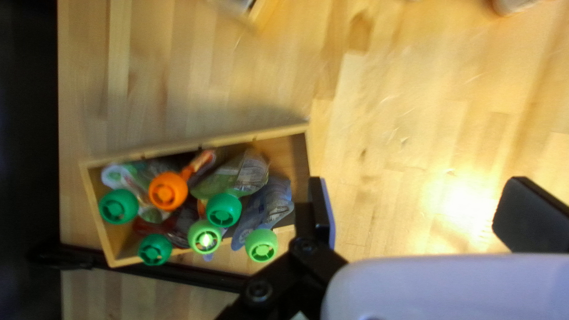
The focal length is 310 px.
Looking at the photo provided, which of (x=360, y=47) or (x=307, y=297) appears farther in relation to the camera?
(x=360, y=47)

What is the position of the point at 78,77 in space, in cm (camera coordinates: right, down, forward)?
(-28.2, -12.3, 43.0)

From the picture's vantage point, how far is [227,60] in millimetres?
409

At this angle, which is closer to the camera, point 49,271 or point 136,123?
point 136,123

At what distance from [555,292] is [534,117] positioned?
16.77 inches

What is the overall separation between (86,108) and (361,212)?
16.29 inches

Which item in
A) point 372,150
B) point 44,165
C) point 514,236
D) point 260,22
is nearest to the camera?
point 514,236

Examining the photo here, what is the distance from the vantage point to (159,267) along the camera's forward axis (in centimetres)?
47.3

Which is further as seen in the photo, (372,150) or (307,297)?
(372,150)

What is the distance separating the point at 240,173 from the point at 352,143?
0.17 m

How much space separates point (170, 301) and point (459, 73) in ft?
1.76

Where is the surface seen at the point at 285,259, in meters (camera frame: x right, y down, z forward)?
(0.001, 0.032, 0.108)

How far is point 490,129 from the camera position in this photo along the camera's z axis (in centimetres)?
40.4

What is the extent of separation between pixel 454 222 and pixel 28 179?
0.73 m

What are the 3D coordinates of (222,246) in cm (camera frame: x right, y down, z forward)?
(-9.2, 12.0, 47.4)

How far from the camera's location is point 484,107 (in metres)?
0.40

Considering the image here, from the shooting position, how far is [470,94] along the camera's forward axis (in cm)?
39.6

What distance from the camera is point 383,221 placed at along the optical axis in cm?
44.3

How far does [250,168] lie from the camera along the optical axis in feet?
1.15

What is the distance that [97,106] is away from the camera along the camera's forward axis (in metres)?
0.44

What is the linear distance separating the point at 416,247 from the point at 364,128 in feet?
0.62

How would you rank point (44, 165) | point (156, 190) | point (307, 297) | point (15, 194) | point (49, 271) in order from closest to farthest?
1. point (307, 297)
2. point (156, 190)
3. point (15, 194)
4. point (44, 165)
5. point (49, 271)

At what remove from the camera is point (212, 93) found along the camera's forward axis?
0.42 meters
